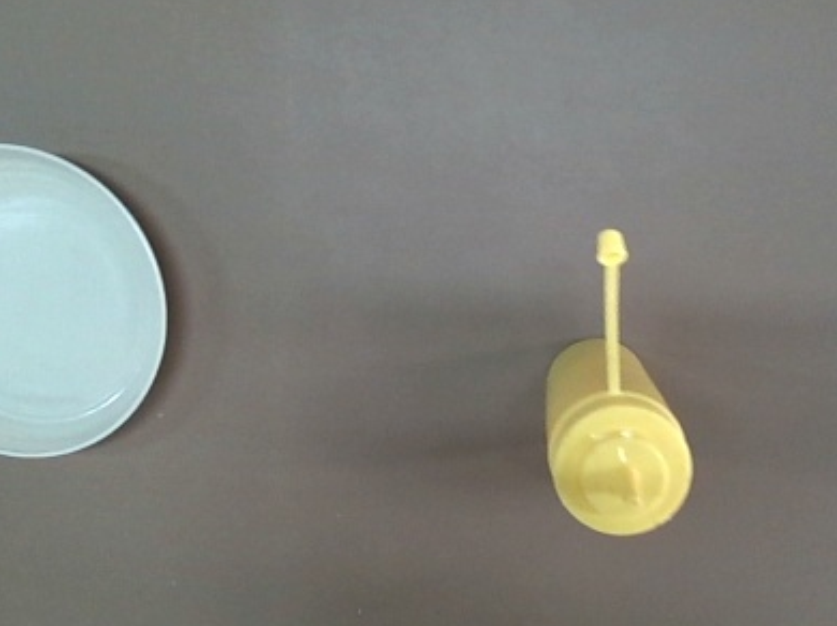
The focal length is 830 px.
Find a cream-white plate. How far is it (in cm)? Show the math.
Position in the image: (9, 275)
Edge pixels: (13, 146), (13, 455)
Span in pixels = 455 − 146 = 309 px
Actual span ≈ 19.8 cm
Distance = focal length × actual span / span in pixels = 830 × 19.8 / 309 = 53.2 cm
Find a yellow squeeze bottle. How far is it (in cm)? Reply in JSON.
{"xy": [619, 457], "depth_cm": 36.4}
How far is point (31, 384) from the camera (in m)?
0.548
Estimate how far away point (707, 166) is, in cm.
50.0
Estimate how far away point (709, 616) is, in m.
0.558
